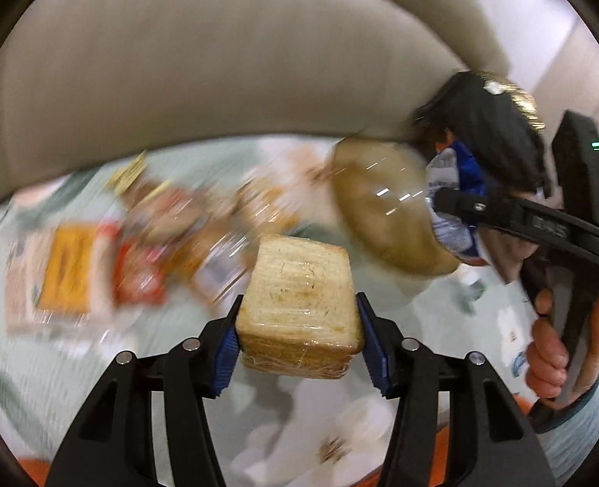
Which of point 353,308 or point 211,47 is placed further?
point 211,47

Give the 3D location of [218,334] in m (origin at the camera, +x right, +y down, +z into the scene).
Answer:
(-0.031, 0.035, 0.084)

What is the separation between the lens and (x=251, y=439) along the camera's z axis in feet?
0.58

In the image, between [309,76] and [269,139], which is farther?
[269,139]

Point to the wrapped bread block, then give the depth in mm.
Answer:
(299, 302), 107 mm

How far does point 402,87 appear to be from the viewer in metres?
0.40

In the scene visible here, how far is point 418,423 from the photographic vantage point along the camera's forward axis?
41 millimetres

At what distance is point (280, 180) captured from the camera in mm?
357

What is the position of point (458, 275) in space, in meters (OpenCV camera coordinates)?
(0.337, 0.068, 0.422)

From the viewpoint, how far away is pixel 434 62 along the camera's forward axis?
0.39 metres

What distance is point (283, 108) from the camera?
0.33 m

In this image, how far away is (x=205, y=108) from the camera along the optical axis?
26.6 cm

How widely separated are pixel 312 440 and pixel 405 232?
310 mm

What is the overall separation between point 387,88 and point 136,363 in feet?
1.79

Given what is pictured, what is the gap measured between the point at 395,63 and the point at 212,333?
1.715ft

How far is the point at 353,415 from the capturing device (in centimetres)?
22.2

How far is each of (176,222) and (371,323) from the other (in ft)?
0.61

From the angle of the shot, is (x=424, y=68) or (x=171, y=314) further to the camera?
(x=424, y=68)

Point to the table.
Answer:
[67, 385]
